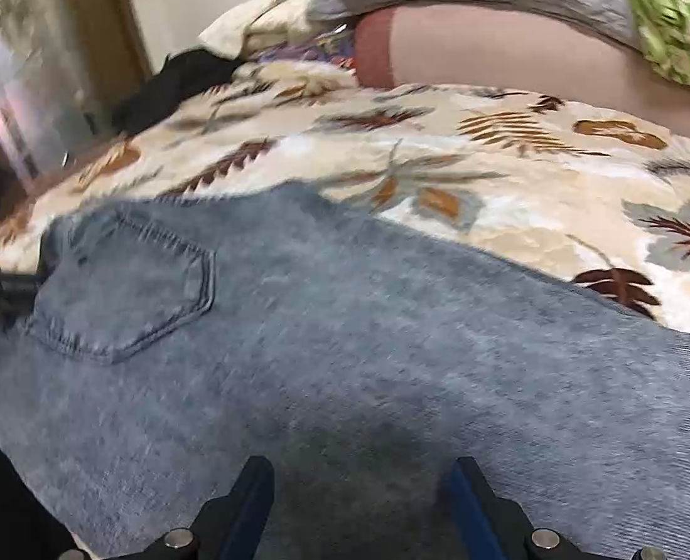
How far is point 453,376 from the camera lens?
14.3cm

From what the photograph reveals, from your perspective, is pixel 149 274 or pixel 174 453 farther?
pixel 149 274

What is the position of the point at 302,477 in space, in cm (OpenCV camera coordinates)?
(-1.6, 6.8, 12.1)

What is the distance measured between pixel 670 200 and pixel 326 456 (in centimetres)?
36.1

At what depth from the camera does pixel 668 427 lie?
10.3cm

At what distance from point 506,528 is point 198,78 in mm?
967

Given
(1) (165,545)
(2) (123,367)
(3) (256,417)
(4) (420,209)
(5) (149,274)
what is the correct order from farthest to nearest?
(4) (420,209) > (5) (149,274) > (2) (123,367) > (3) (256,417) > (1) (165,545)

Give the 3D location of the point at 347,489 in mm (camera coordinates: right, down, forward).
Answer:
(1, 70, 116)

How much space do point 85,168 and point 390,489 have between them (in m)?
0.792

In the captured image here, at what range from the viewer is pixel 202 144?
0.482 meters

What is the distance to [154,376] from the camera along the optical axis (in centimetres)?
16.2

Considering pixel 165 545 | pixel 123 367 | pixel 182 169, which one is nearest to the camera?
pixel 165 545

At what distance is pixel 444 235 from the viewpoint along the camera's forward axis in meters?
0.241

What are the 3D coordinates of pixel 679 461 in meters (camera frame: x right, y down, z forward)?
(0.125, 0.059, 0.091)

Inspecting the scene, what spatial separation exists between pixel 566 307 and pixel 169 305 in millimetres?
205

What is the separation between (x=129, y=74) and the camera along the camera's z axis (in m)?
1.067

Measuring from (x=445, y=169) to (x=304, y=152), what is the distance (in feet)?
0.495

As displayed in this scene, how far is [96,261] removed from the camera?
22.2 cm

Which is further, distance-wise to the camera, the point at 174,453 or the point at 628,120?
the point at 628,120

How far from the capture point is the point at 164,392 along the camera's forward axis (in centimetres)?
15.4

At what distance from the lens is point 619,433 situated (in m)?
0.106

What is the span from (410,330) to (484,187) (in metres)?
0.178

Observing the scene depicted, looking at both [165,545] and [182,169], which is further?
[182,169]
